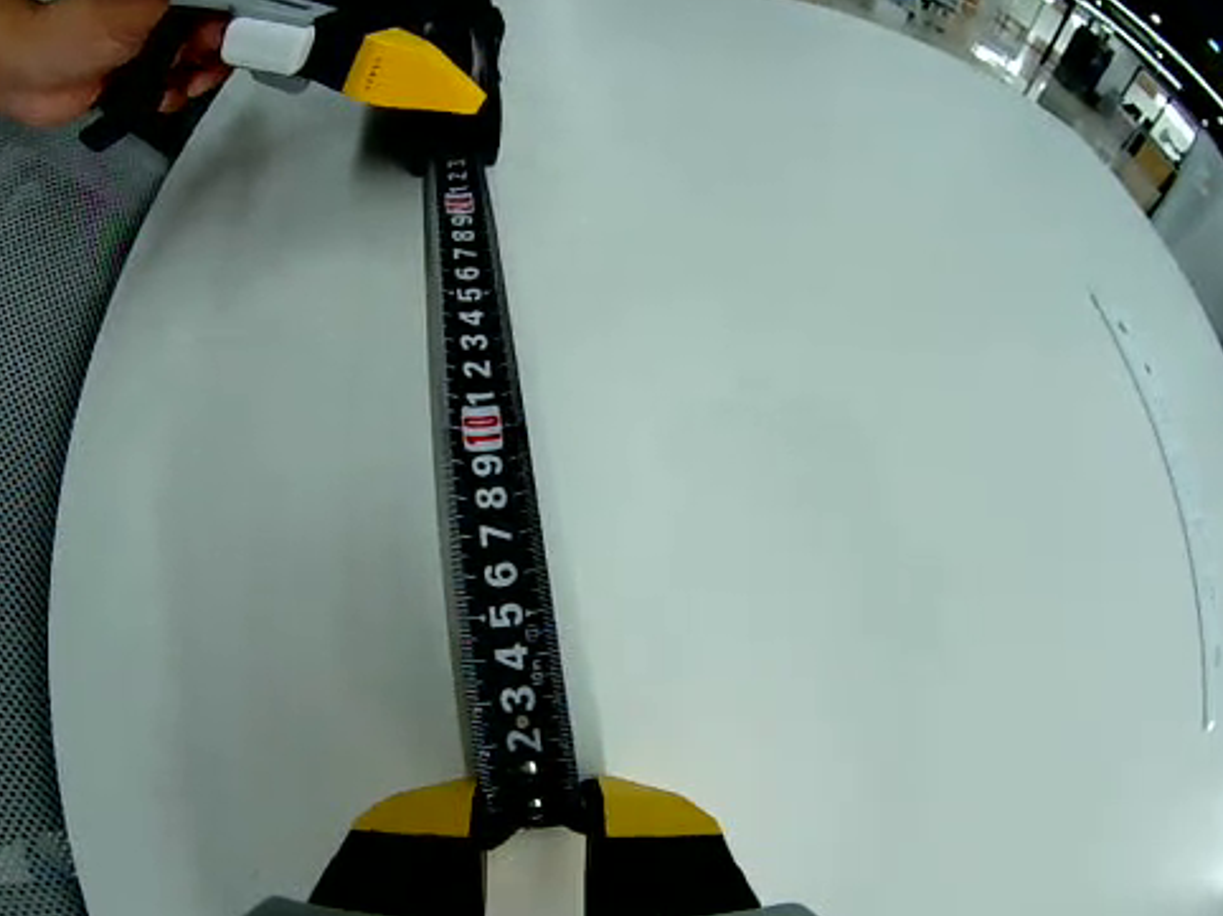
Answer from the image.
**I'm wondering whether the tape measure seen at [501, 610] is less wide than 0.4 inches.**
Nope.

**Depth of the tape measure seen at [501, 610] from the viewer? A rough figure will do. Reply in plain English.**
Measured from the camera, the tape measure seen at [501, 610] is 12 centimeters away.

